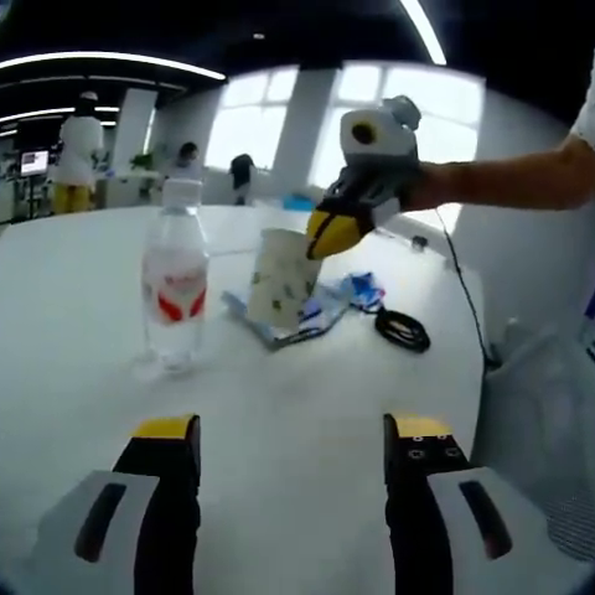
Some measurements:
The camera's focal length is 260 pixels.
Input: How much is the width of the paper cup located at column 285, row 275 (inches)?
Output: About 2.1 in, judging by the image.
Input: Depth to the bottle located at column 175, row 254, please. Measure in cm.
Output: I'd estimate 18.6 cm.
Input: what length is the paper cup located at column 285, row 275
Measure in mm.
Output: Somewhere around 83 mm.
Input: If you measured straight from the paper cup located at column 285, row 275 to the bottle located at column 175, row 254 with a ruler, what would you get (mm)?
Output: ~91 mm
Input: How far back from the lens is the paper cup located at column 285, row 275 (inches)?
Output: 8.6 in, roughly.
